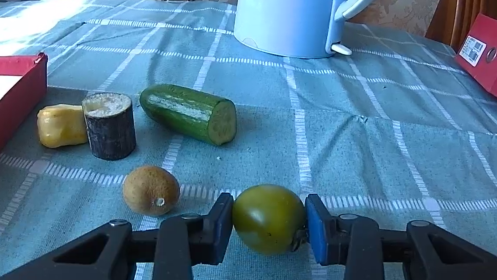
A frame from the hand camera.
Q: Centered and lined up on top of the blue kettle, would the green tomato located at (267, 213) extend past both ends of it?
A: no
Q: Applying a synthetic depth-of-field filter focused right near the lens, which would lose less detail, the green tomato located at (267, 213) or the blue kettle?
A: the green tomato
Q: Which would be harder to squeeze onto a nearly full shelf, the green tomato located at (267, 213) or the blue kettle?
A: the blue kettle
